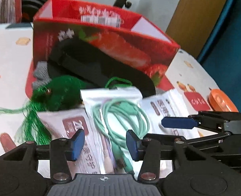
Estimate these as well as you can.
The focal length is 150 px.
> Need depth of the spot at pixel (205, 29) from the camera. (Unit: metres) Leave out the unit.
0.735
> If I'm looking through this camera, how far away is the red strawberry box at pixel (139, 52), in metres? Leave out the unit.
0.270
> Could you estimate how far the black fabric pouch at pixel (91, 66) is from the camera, in metres? Leave out the unit.
0.240
> How far from the camera would you say the spot at pixel (15, 51) is, in metres? Leave out the unit.
0.280
> Say which is more distant from the camera: the green tassel ornament at pixel (60, 94) or the spot at pixel (214, 101).
spot at pixel (214, 101)
> Tell me which of the spot at pixel (123, 11) and the spot at pixel (83, 118) sits nearer to the lens.
spot at pixel (83, 118)
> Using depth, how far is the red strawberry box at pixel (139, 52) from the spot at pixel (15, 51), in metres? Leave out the unit.
0.298
